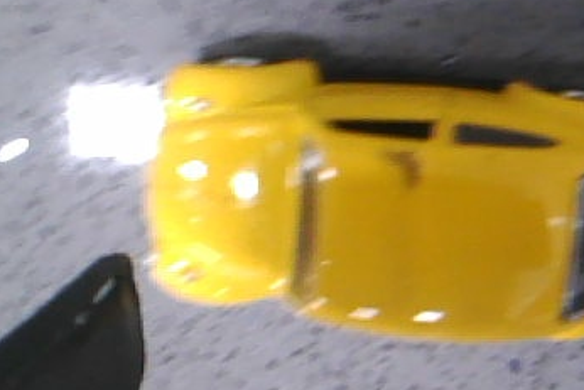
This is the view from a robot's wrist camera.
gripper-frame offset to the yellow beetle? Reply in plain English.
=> Should be 0.2 centimetres right, 0.1 centimetres up and 2.6 centimetres forward.
